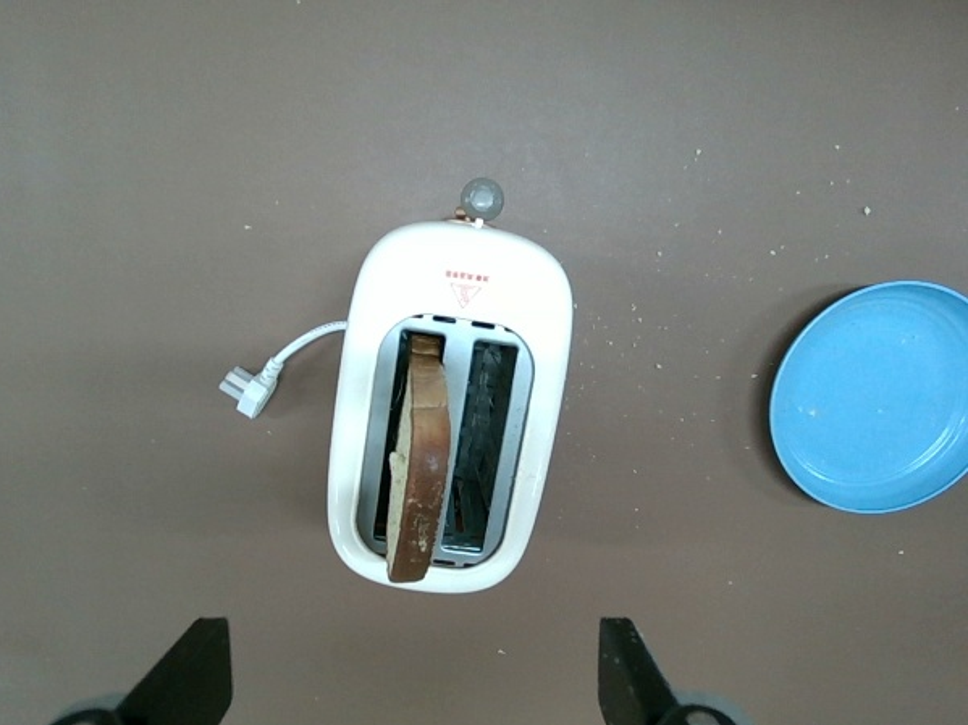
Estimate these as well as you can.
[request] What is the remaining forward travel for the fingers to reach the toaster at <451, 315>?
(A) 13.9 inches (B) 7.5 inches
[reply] (B)
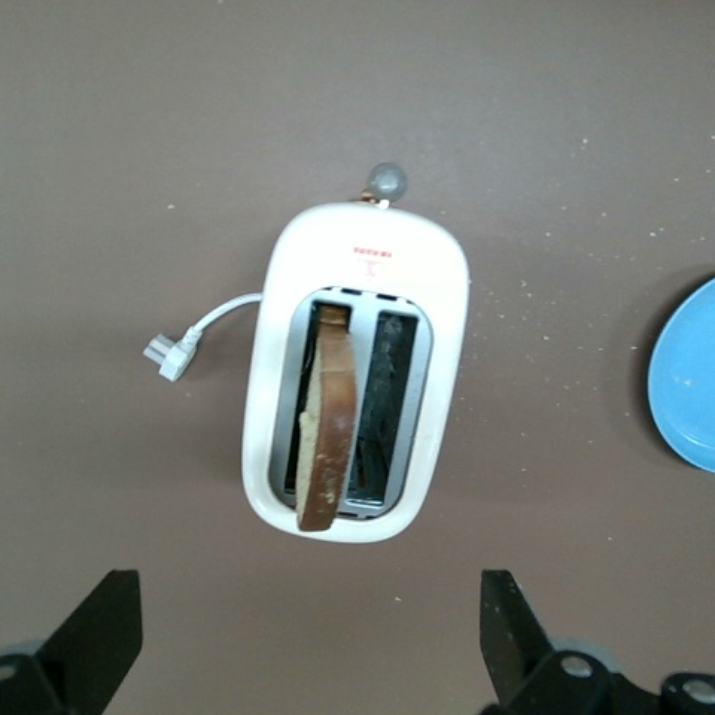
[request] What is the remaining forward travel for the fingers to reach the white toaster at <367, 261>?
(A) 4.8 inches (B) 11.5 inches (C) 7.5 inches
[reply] (C)
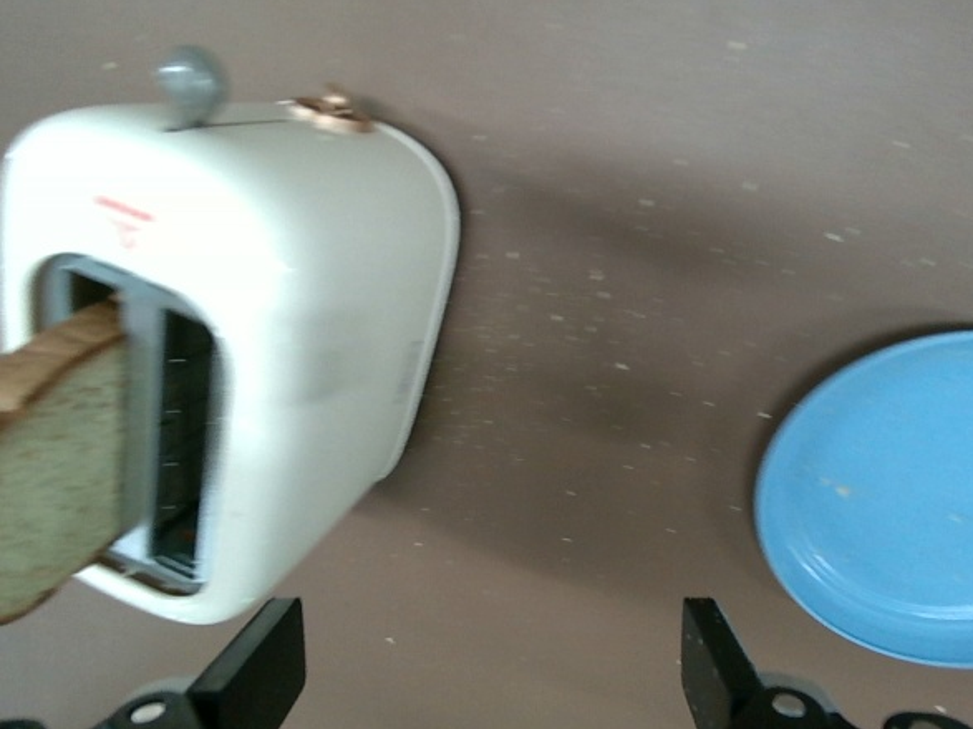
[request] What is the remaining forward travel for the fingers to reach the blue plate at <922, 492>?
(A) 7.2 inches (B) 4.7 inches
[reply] (A)
